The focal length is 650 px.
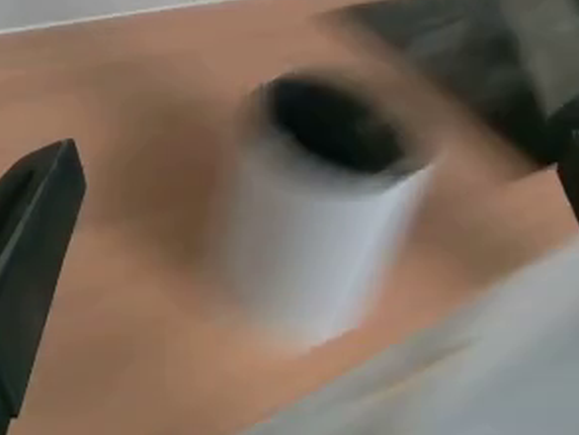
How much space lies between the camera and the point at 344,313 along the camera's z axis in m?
0.589

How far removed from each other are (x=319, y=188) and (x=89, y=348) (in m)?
0.242

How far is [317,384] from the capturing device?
1.892 feet

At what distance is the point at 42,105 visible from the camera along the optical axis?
2.369 feet

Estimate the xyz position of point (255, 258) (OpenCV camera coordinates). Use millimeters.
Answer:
(-28, 33, 536)

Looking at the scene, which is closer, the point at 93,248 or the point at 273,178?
the point at 273,178

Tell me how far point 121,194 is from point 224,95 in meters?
0.226

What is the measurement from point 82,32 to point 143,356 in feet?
1.606

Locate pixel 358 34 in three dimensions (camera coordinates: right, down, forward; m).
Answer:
(0.111, -0.295, 1.023)

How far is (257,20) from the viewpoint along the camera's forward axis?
3.198 ft

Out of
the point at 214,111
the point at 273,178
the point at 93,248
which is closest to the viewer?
the point at 273,178

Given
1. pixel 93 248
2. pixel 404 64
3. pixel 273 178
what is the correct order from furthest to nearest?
pixel 404 64 → pixel 93 248 → pixel 273 178

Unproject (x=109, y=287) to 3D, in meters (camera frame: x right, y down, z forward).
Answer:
(-0.164, 0.063, 0.585)

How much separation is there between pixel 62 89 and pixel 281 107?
37.7cm

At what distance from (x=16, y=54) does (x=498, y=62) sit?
0.759 meters

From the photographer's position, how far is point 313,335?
595 millimetres

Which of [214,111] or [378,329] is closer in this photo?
[378,329]

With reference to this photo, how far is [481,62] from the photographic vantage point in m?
1.065

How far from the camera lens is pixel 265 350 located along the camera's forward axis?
0.583m

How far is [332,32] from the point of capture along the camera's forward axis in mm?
1008

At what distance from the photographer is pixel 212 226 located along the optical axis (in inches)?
26.13

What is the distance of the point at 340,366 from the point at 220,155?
0.266 m

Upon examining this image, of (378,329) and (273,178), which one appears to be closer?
(273,178)
